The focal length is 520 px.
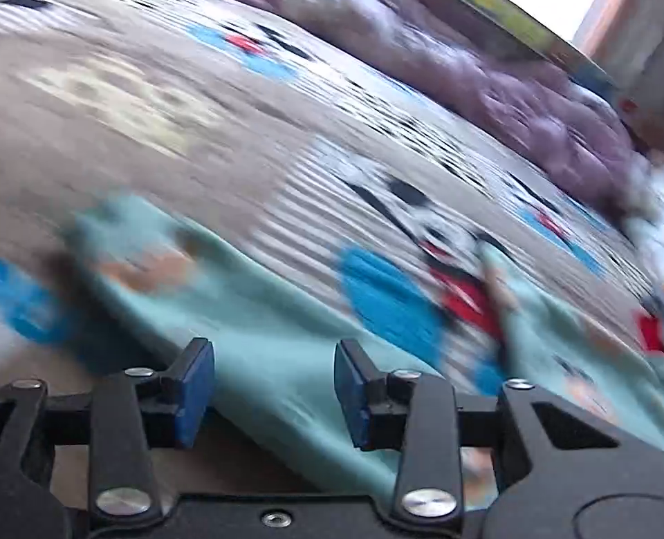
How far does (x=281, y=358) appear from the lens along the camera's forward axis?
0.213 m

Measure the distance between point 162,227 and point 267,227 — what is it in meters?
0.100

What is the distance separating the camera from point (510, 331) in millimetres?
366

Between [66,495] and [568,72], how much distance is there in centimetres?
189.3

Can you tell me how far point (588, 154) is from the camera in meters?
1.376

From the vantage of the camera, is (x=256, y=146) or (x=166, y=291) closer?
(x=166, y=291)

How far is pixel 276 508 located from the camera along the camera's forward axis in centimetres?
6.4

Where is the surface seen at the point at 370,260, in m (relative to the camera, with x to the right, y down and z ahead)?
(0.027, -0.007, 0.369)

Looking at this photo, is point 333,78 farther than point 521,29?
No

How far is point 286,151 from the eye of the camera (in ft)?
1.520

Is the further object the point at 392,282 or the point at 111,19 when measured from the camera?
the point at 111,19

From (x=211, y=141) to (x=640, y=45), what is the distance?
1.840m

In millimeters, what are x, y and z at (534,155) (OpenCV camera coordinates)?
(601, -325, 1412)

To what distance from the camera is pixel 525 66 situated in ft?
5.159

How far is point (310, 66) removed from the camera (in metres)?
0.859

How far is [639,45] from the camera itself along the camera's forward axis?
1.536 meters

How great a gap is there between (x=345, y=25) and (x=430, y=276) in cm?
108.7

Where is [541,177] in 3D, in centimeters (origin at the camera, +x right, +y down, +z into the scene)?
(58.0, -24.2, 131.9)

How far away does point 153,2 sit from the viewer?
73.4 cm

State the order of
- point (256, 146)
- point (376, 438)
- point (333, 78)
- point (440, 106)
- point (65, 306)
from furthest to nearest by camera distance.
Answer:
point (440, 106) > point (333, 78) > point (256, 146) > point (65, 306) > point (376, 438)

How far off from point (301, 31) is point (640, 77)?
1.309 metres

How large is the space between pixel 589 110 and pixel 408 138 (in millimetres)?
1034

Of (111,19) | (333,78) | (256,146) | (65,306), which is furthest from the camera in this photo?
(333,78)
